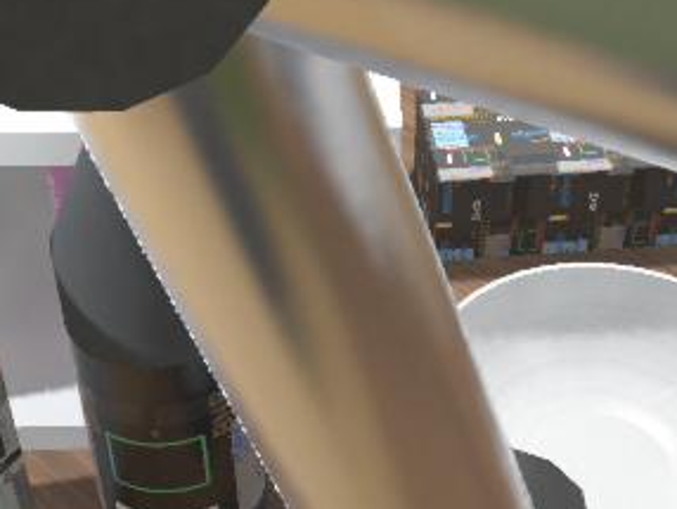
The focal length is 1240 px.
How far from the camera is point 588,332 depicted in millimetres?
664

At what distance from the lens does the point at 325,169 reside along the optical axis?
27.4 cm

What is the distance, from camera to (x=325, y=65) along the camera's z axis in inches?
10.50

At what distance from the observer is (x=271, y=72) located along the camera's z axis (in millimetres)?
256

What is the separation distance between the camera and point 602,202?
732 mm

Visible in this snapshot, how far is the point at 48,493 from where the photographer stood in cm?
62.2

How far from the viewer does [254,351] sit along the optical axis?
0.30 meters

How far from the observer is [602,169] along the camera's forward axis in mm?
717

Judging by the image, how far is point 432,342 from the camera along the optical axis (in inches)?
12.44
